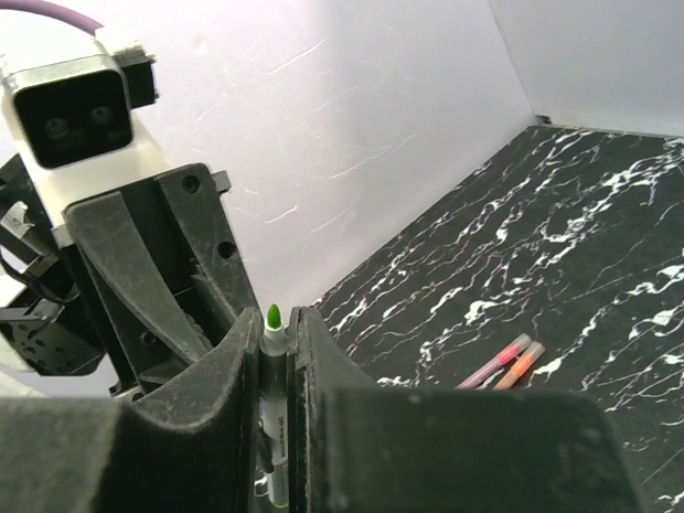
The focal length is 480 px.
Distance of point (2, 296) from the lens, in cm? A rough figure will do. Tell me briefly. From the viewpoint of this photo, point (2, 296) is 31 centimeters away.
From this vantage point, how far off is point (587, 263), in cm? A rough figure will do. Tell me briefly. Seen from the camera, point (587, 263) lies at a depth of 56 centimeters.
Between point (644, 237) and point (647, 342), what's the distance, in cm? A rough figure will do. Tell me briefly. The direct distance between point (644, 237) and point (647, 342) works out to 15 centimeters.
Point (587, 263) and point (421, 375): distance, in cm? A rough figure will do. Tell me briefly. The distance separating point (587, 263) and point (421, 375) is roughly 23 centimeters.
How far is point (668, 136) from where the picture was taken, in cm? A rough figure will do. Tell me briefly. Point (668, 136) sits 67 centimeters from the camera.
Point (644, 237) nearer to the lens than point (335, 333)? yes
